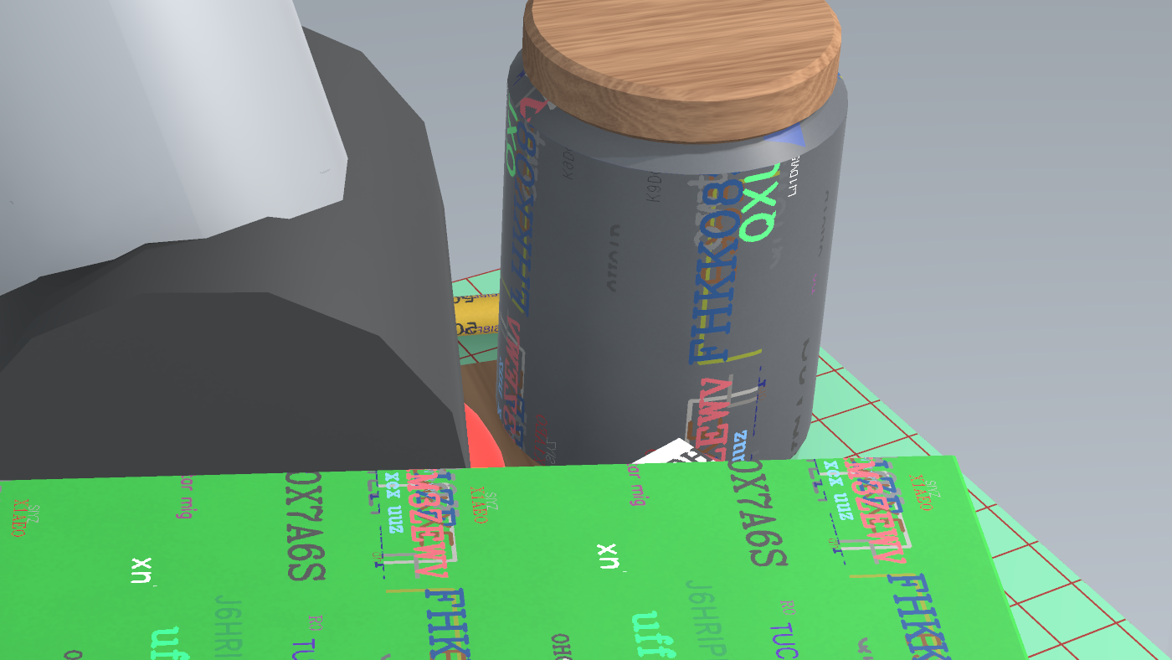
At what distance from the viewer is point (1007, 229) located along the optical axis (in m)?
2.583

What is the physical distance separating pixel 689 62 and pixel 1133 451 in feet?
5.601

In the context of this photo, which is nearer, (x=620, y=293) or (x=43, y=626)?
(x=43, y=626)

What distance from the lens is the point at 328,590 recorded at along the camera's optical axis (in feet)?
1.228

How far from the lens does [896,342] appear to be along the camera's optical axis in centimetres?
241.6

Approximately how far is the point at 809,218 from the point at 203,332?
25.1 cm

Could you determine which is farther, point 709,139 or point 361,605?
point 709,139

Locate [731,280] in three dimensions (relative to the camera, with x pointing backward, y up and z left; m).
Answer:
(-0.672, 0.012, -0.036)

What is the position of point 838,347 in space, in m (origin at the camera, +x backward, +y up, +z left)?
(-2.406, -0.015, -0.221)

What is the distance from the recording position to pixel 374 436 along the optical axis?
47.4 centimetres

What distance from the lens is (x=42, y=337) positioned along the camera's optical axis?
0.456m

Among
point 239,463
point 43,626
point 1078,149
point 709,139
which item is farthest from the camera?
point 1078,149

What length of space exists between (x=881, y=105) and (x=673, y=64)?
213.5 centimetres

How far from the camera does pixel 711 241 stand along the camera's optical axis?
0.664 metres

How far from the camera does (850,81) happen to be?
2.805 m

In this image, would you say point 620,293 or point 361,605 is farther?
point 620,293

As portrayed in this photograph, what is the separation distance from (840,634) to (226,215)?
150 millimetres

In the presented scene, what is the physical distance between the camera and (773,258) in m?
0.675

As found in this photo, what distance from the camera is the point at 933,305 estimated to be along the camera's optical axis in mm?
2469

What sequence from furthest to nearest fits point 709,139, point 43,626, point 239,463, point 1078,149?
point 1078,149, point 709,139, point 239,463, point 43,626

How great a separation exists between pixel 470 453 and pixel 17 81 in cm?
22.1

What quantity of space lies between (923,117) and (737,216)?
2.118m

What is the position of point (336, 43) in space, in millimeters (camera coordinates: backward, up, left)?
(-541, 56, 49)
